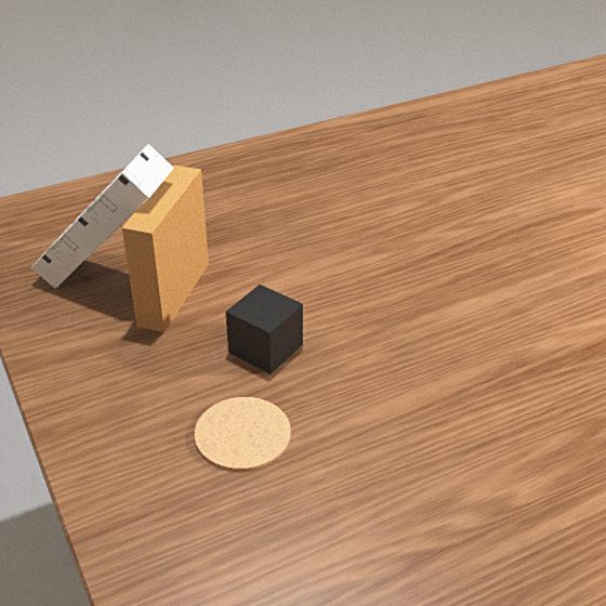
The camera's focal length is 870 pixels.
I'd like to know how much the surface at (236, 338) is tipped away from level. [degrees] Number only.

90

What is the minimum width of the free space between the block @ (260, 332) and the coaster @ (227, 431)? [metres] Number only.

0.039

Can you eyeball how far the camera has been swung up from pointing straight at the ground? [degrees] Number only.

51

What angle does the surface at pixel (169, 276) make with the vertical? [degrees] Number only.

0

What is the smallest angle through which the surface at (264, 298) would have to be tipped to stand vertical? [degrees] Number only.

90

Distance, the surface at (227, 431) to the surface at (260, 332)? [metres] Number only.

0.102

